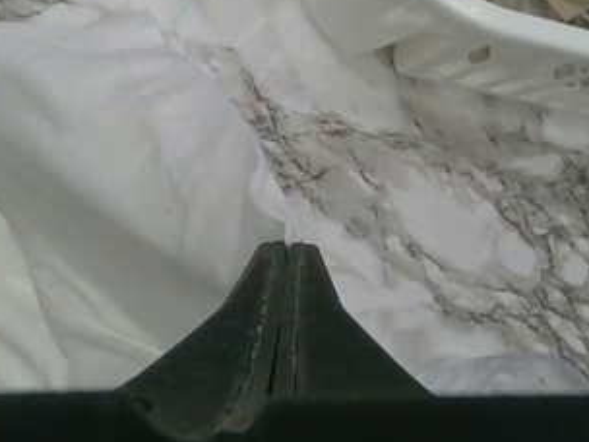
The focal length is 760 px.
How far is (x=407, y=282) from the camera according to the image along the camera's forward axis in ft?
1.537

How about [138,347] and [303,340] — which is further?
[138,347]

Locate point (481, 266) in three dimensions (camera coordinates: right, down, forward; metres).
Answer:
(0.119, 0.029, 0.484)

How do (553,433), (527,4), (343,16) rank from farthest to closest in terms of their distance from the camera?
(527,4) → (343,16) → (553,433)

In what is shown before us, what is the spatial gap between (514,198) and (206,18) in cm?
22.8

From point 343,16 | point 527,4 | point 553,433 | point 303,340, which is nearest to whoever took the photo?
point 553,433

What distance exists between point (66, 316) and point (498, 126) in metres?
0.300

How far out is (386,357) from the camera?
0.092 metres

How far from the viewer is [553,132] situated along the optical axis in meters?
0.508

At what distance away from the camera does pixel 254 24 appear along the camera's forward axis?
0.453 metres

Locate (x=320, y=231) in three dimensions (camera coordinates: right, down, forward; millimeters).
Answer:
(16, 6, 455)

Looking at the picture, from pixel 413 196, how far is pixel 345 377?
396 mm

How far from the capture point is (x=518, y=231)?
0.494 metres

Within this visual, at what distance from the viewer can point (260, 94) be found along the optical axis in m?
0.451

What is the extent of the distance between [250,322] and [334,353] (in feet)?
0.053

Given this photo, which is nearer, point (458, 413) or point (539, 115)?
point (458, 413)

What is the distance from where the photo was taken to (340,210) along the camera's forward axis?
0.460m

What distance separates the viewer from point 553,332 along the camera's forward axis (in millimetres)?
495

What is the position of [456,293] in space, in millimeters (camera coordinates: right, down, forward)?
(101, 45, 477)

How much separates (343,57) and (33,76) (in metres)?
0.230

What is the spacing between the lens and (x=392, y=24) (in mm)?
370

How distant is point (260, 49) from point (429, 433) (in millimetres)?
435

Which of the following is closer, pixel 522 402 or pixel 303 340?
pixel 522 402
